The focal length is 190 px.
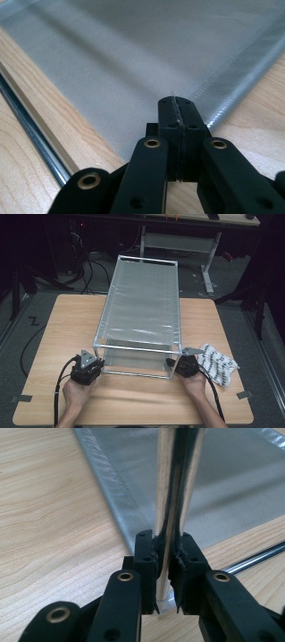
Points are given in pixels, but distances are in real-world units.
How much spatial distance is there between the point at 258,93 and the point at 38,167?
14.7 cm

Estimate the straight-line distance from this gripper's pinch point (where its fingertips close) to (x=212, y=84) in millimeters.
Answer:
33

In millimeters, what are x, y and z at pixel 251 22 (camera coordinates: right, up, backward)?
(92, 72, -156)

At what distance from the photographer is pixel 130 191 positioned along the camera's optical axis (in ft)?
0.168

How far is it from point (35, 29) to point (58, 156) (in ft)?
0.498

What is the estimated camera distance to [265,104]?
0.116 m

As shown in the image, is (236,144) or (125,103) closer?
(236,144)

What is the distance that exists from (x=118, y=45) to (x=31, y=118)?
0.291 feet

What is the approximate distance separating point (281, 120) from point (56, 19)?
0.223 meters

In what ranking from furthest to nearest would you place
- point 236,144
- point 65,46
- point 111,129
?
1. point 65,46
2. point 111,129
3. point 236,144

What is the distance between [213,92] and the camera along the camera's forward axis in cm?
11.2

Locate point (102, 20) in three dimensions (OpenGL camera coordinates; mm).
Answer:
(-39, 85, -194)

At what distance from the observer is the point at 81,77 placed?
0.157 metres

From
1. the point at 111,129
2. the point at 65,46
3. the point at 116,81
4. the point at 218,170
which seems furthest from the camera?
the point at 65,46

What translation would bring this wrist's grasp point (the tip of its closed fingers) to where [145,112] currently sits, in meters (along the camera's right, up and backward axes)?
(-0.016, 0.003, -0.017)

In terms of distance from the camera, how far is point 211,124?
9.6cm

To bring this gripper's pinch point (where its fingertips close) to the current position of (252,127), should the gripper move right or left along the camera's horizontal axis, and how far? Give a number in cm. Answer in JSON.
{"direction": "right", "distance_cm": 4.7}

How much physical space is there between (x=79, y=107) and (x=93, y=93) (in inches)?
0.56

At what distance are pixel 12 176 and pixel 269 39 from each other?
0.662 ft

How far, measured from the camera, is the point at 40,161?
12.4 centimetres

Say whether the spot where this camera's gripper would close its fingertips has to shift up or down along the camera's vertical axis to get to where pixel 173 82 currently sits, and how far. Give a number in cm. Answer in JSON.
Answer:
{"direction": "up", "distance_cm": 2.4}

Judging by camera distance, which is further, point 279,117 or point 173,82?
point 173,82

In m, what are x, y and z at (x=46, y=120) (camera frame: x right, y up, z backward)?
(-0.067, -0.010, -0.142)

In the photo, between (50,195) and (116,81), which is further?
(116,81)

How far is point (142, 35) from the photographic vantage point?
17.1 cm

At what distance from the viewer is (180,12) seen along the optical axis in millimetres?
178

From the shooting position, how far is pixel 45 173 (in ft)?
0.391
